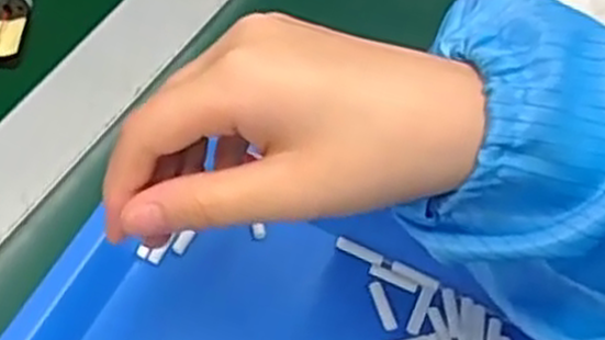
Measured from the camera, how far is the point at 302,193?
0.884 feet

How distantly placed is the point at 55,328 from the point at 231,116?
17.1 cm

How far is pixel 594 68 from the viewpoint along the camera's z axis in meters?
0.291

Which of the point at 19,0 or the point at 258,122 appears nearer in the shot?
the point at 258,122

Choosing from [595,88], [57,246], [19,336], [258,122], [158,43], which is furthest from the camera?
[158,43]

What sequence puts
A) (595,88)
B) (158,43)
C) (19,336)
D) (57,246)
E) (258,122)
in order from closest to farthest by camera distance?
(258,122), (595,88), (19,336), (57,246), (158,43)

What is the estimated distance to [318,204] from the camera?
271mm

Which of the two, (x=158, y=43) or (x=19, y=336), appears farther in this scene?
(x=158, y=43)

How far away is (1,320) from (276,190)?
186 mm

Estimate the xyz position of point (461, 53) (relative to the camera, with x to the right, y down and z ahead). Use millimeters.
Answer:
(53, -39, 293)

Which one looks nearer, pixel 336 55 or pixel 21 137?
pixel 336 55

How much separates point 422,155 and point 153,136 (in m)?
0.083

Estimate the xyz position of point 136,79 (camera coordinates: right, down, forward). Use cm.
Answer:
(-9.0, -4.9, 46.5)

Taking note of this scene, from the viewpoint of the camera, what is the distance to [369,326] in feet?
1.286

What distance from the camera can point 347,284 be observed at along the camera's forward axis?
39.9cm

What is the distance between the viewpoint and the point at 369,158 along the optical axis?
267 mm

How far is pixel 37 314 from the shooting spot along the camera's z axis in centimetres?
36.9

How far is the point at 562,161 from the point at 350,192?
0.067 meters

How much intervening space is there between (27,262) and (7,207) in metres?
0.033

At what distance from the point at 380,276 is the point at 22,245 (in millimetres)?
170

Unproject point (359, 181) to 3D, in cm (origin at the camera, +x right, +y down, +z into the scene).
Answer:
(1.7, 0.3, 26.9)

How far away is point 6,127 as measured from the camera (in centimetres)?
43.5

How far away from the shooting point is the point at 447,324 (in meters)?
0.394
